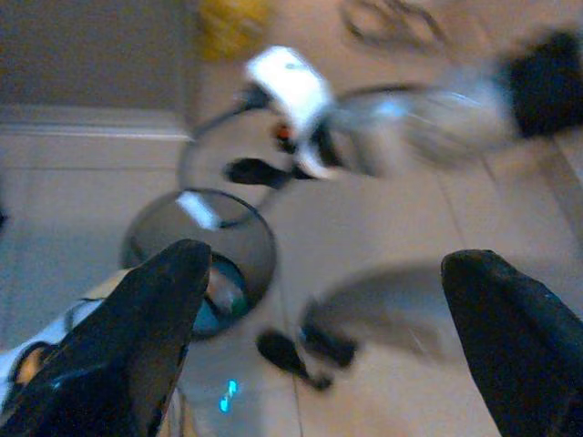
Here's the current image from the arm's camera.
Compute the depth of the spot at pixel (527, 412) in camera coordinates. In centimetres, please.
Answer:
6.9 centimetres
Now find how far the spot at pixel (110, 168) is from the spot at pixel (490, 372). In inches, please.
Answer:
37.6 inches
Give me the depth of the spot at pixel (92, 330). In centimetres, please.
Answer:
6.3 centimetres
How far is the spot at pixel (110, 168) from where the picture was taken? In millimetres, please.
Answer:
890 millimetres
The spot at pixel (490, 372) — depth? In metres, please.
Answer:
0.081 metres
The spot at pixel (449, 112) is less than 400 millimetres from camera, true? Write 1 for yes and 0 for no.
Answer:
1
